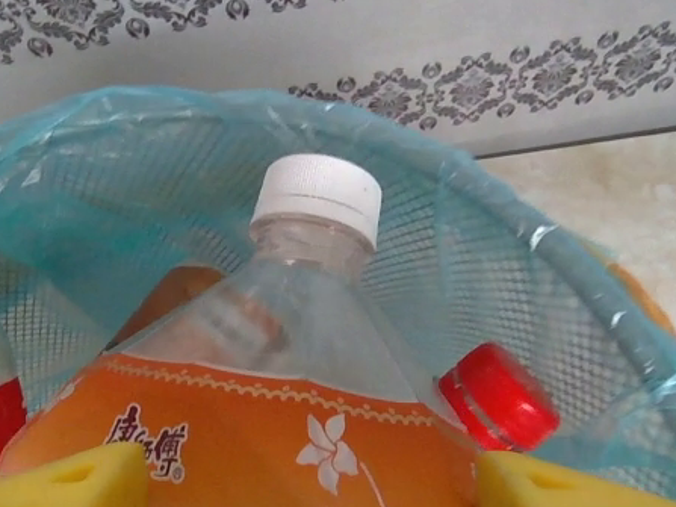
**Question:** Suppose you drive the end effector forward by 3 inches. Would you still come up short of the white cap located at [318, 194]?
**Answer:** no

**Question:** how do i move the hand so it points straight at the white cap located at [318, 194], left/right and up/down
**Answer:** right: 0.0 inches / up: 1.2 inches

